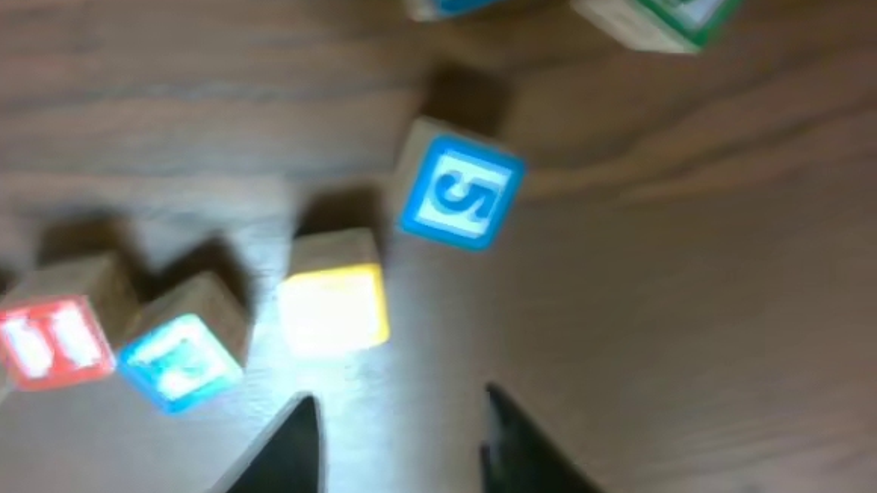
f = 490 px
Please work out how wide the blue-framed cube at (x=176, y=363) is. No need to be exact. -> 3 centimeters
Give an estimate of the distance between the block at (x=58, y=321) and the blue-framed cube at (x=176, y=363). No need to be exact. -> 4 centimeters
